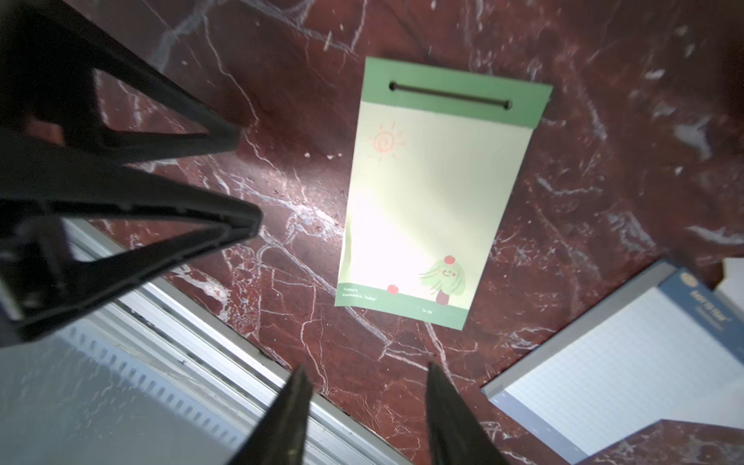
The left-right offset of the tree @ column 445, row 279 with respect to the end effector is 5cm right.
In the pointing direction, the distance still to close between the jaws and the tree @ column 445, row 279 is 8cm.
